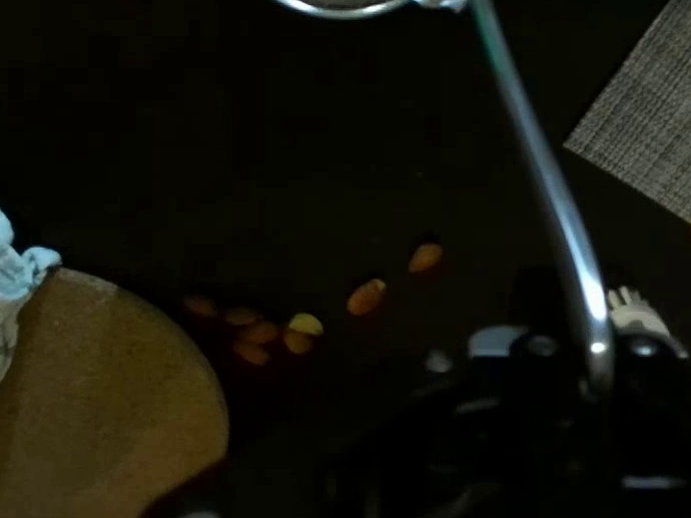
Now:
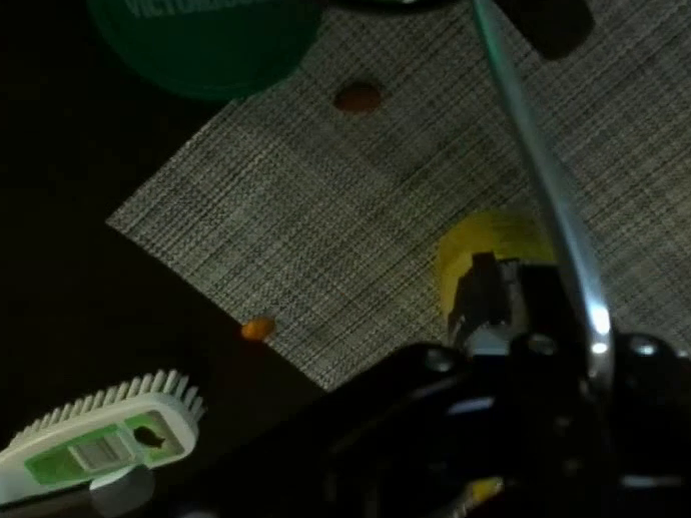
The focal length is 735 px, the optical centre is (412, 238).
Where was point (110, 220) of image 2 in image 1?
[567, 143]
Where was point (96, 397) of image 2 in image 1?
hidden
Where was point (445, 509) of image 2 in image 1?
on the gripper
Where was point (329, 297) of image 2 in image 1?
out of view
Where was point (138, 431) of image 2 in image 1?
hidden
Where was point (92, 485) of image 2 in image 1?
hidden
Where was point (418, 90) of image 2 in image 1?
out of view
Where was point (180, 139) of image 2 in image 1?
[632, 40]
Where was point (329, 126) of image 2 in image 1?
out of view
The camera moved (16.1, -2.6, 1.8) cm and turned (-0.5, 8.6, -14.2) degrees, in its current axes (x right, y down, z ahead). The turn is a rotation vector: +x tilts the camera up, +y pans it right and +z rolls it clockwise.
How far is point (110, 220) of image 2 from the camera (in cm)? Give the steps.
Same point in image 1: (567, 143)
Lens distortion: small
Corrected for the turn = (567, 143) rotated by (0.5, -8.6, 14.2) degrees = (474, 165)
Disparity in x = 474 − 110 = 364 px
Pixels from centre = 474 − 412 = 62 px
Depth = (focal length × move right − pixels from centre × move ahead) / disparity = (735 × 16.1 − 62 × 1.8) / 364 = (11833.5 − 111.6) / 364 = 11721.9 / 364 = 32.2 cm
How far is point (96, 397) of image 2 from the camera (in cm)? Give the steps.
Same point in image 1: hidden, so can't triangulate
Depth by eye ≈ 36.7 cm
